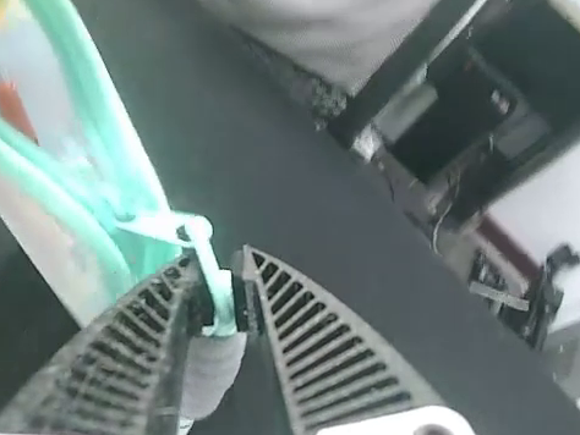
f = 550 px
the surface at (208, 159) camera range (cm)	44.8
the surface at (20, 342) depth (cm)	29.3
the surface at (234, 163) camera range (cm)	46.1
